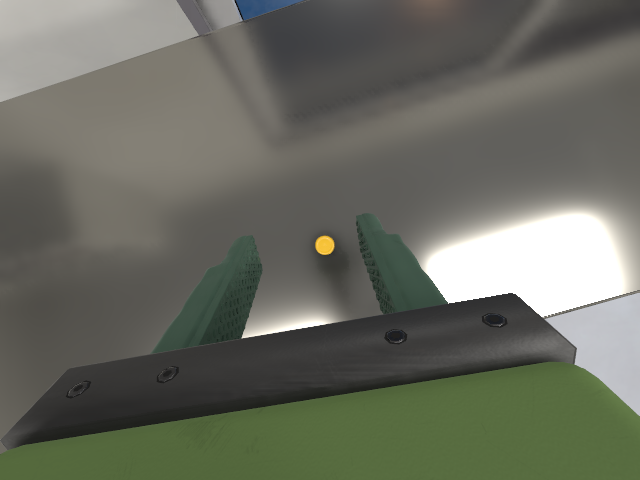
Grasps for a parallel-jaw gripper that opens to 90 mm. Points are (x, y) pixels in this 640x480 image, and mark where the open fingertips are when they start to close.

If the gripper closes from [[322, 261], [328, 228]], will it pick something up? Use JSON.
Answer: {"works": true}

